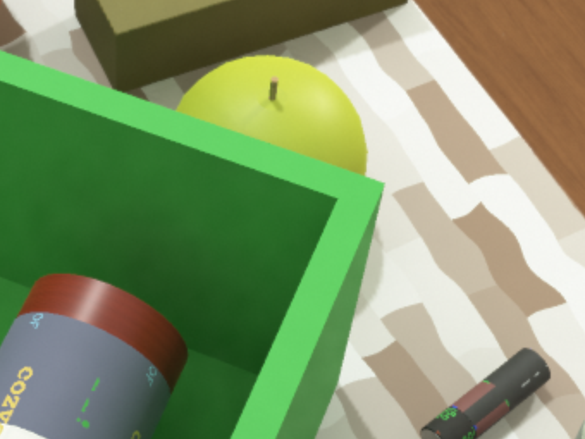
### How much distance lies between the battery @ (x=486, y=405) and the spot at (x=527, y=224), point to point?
9.0cm

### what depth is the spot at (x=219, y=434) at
54.5cm

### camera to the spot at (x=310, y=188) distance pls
46.3cm

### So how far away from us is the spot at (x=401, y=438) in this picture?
55.5cm

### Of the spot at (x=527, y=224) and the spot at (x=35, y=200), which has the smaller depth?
the spot at (x=35, y=200)

